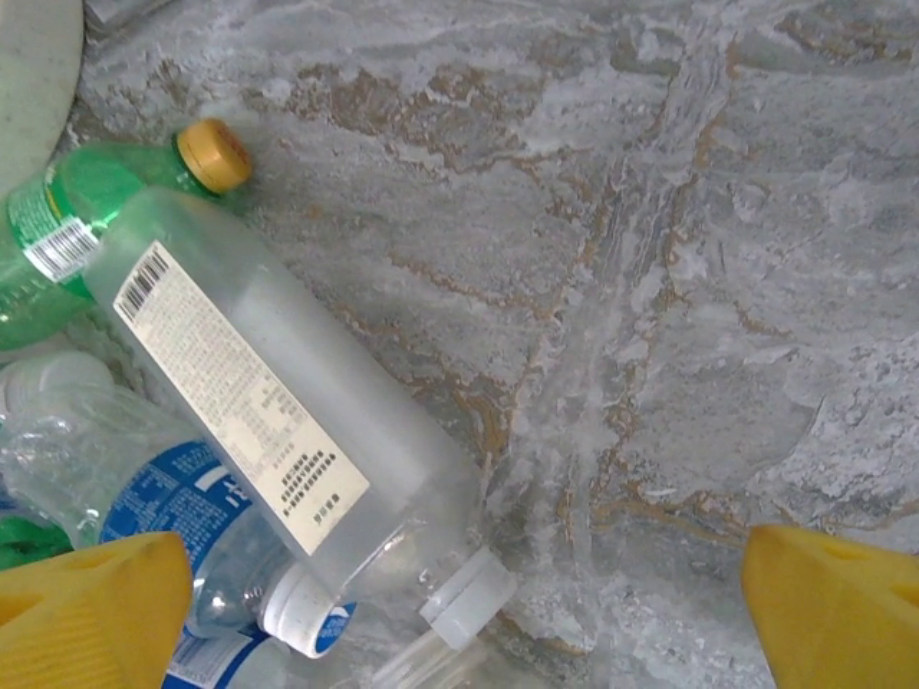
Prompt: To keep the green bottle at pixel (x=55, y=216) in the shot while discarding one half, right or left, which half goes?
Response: right

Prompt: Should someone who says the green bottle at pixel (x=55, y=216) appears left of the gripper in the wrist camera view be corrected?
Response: no

